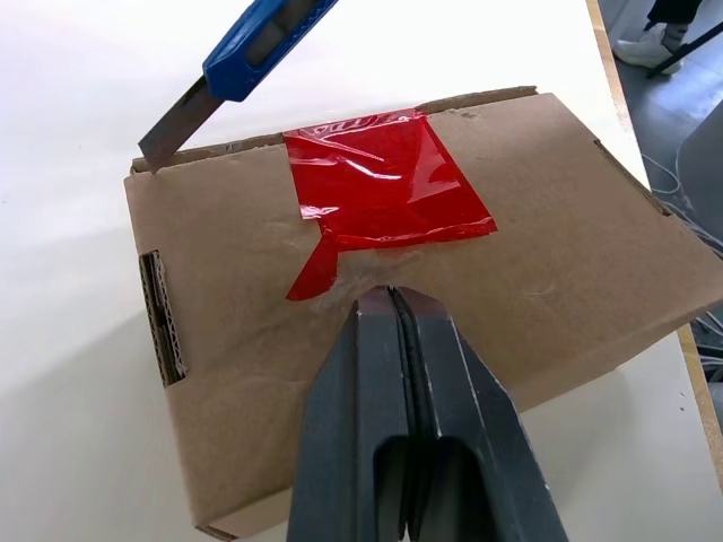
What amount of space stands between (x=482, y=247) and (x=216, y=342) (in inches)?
2.79

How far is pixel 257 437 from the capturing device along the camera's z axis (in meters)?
0.085

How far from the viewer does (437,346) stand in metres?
0.068

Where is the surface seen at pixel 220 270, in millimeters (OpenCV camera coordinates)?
(-35, -1, 110)

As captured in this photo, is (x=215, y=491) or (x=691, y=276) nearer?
(x=215, y=491)

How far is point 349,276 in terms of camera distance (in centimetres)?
11.1

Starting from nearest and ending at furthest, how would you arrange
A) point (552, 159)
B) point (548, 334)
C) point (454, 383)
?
1. point (454, 383)
2. point (548, 334)
3. point (552, 159)

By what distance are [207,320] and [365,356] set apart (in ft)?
0.166

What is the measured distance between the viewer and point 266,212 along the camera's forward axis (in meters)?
0.121

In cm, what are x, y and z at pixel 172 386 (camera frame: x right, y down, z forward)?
(-4.0, 2.4, 9.3)

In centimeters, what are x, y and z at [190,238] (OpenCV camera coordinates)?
(-4.4, -0.9, 11.5)

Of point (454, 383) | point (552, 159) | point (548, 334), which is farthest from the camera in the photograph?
point (552, 159)

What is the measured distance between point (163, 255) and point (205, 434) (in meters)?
0.049

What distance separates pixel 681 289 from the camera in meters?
0.116

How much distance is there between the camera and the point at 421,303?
81mm

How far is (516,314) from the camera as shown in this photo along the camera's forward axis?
0.107m

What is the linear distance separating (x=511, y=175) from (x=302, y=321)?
0.081 metres

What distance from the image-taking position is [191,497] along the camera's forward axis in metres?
0.080

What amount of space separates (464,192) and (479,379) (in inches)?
3.05

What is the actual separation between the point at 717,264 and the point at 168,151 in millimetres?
158

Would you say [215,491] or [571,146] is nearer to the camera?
[215,491]

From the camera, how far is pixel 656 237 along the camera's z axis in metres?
0.127
